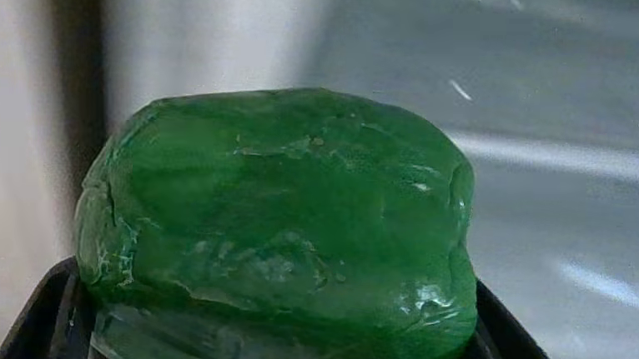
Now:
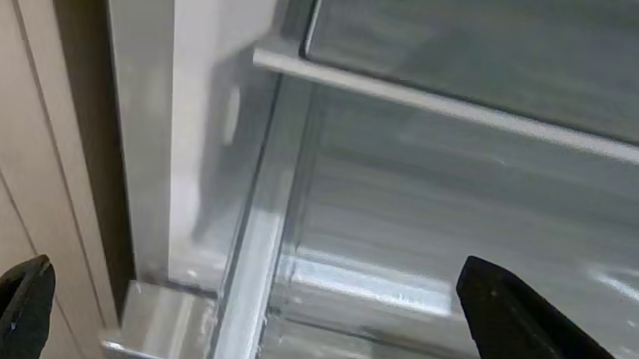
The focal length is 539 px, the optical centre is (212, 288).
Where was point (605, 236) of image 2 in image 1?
[569, 238]
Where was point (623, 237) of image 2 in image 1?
[585, 236]
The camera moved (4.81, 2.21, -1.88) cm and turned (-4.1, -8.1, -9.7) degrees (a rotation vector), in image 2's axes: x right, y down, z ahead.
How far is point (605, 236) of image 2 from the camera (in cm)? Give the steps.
Match in image 1: (569, 238)
Lens distortion: too large to triangulate
Depth: about 36.9 cm
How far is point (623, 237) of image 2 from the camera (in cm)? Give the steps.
Match in image 1: (585, 236)
Lens distortion: too large to triangulate
Depth: about 36.9 cm
